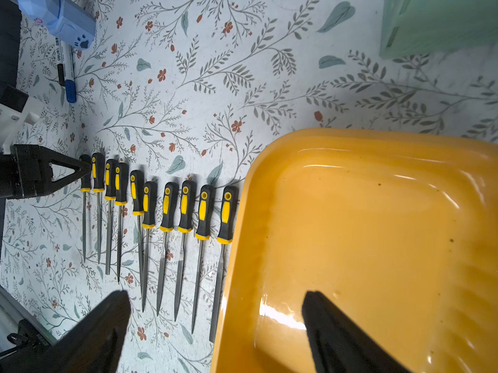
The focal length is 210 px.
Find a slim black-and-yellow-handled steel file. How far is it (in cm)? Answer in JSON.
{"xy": [230, 191], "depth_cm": 23.2}
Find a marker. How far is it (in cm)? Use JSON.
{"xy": [66, 51], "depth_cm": 41.0}
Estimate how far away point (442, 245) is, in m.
0.157
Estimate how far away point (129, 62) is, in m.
0.339
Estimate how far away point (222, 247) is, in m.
0.241
